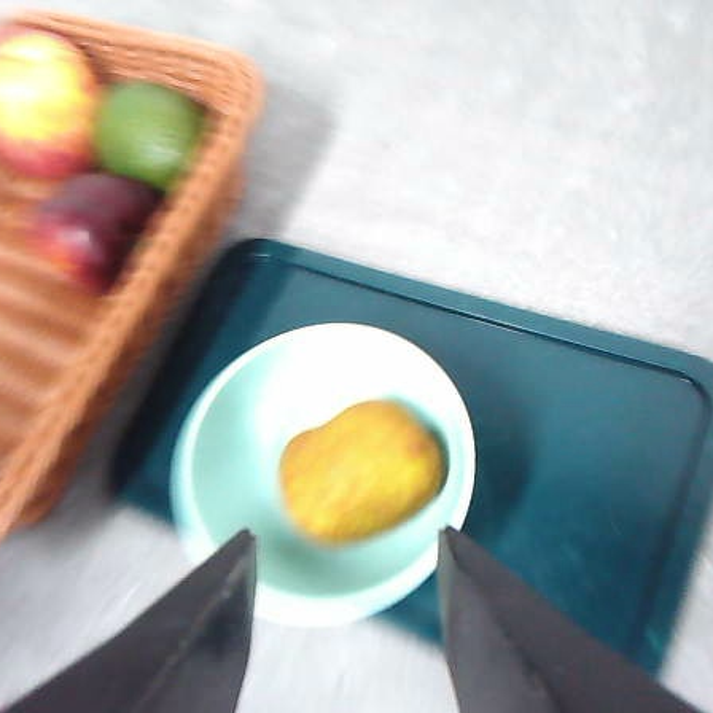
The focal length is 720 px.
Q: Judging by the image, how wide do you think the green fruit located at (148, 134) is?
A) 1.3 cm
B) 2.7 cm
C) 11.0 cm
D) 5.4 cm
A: D
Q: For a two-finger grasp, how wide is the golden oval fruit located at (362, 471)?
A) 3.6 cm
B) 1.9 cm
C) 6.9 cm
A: C
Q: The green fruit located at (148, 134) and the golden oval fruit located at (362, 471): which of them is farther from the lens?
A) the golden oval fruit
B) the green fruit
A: B
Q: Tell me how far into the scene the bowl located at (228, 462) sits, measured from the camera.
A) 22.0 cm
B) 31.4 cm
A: B
